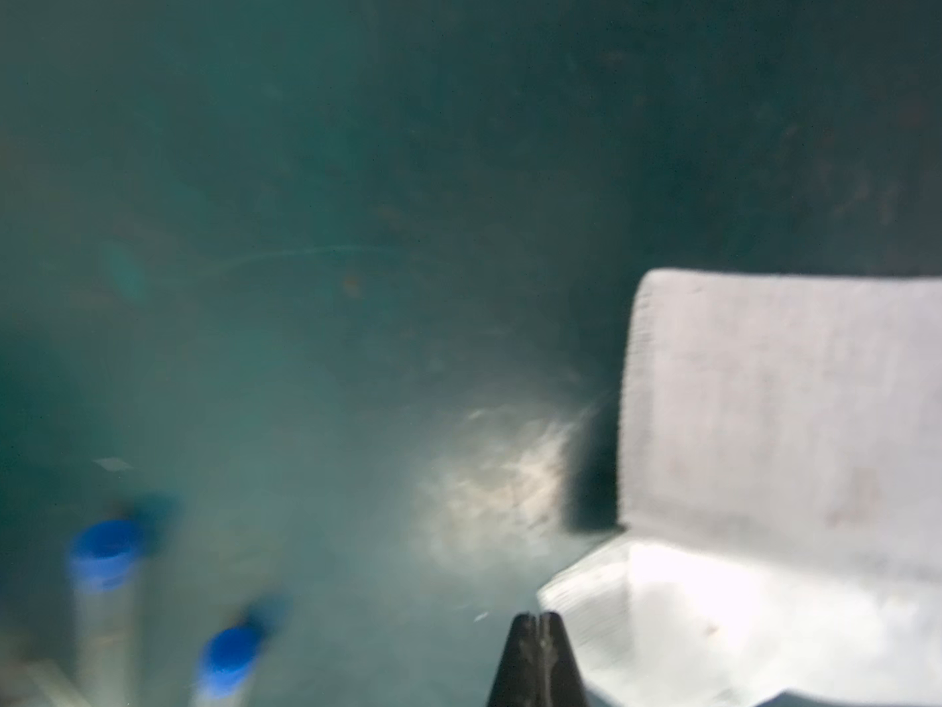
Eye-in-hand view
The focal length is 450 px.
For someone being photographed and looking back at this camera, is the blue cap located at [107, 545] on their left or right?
Right.
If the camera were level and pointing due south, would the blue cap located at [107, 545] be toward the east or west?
East.
